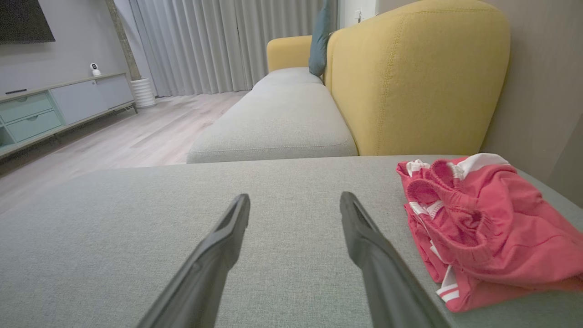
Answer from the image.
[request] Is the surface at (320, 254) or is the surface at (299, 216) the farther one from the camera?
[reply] Farther: the surface at (299, 216)
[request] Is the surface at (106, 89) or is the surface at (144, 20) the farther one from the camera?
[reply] Farther: the surface at (144, 20)
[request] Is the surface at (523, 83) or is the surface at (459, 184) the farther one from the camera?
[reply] Farther: the surface at (523, 83)
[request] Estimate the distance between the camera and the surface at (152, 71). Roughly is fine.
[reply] About 361 cm.
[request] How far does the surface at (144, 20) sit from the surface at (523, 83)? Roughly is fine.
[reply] Close to 446 cm.
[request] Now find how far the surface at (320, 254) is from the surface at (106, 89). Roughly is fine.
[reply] They're about 314 cm apart.
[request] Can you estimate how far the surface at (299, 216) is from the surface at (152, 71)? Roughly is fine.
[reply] approx 442 cm
